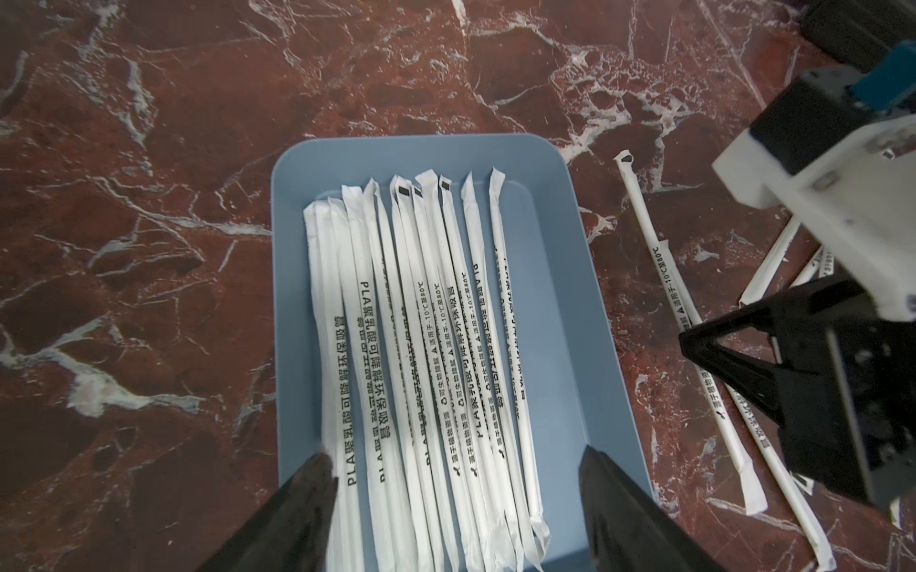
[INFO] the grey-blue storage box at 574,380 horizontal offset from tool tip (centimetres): 8.0 to the right
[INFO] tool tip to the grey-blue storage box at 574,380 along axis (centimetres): 10.6
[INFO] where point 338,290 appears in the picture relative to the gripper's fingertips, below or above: above
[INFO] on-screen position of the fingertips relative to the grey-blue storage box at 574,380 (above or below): below
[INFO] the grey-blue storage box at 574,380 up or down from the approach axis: down
